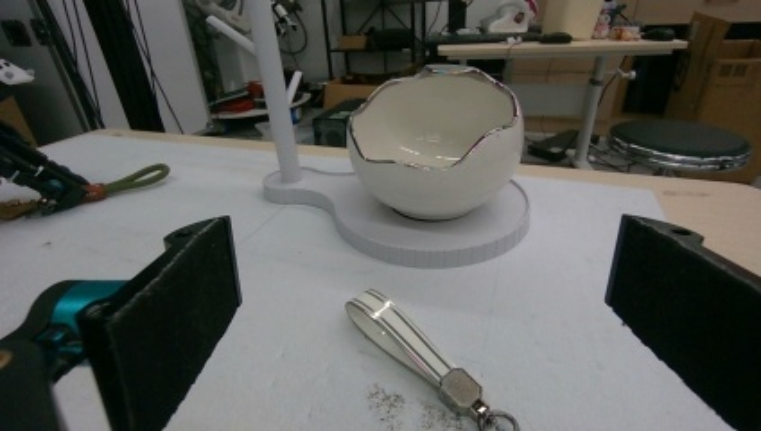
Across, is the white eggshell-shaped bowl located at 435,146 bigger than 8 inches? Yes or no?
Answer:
No
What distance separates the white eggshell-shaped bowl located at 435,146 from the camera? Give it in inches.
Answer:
13.9
